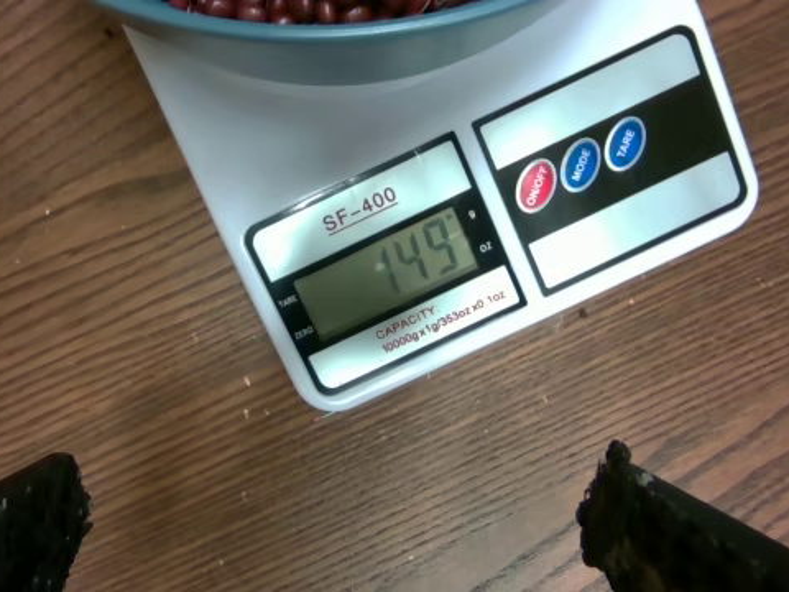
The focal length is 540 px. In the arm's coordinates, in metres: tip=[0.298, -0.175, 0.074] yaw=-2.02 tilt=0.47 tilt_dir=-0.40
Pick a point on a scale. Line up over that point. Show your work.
Scale: pixel (641, 247)
Where the gripper would land: (350, 411)
Gap right in the image ≈ 0.088 m
Gap up in the image ≈ 0.051 m
Image right, in the arm's axes = (cos(yaw), sin(yaw)) = (cos(-2.02), sin(-2.02)) = (-0.434, -0.901)
Image up, in the arm's axes = (-sin(yaw), cos(yaw)) = (0.901, -0.434)
Move = gap right × image right + gap up × image up = 0.088 × (-0.434, -0.901) + 0.051 × (0.901, -0.434) = (0.008, -0.101) m
Goal = tip + move = (0.298, -0.175) + (0.008, -0.101) = (0.306, -0.276) m
Distance to move = √(0.008² + (-0.101)²) = 0.101 m
Lined up before the move (within 0.02 m)? 0.101 ≥ 0.02, so no
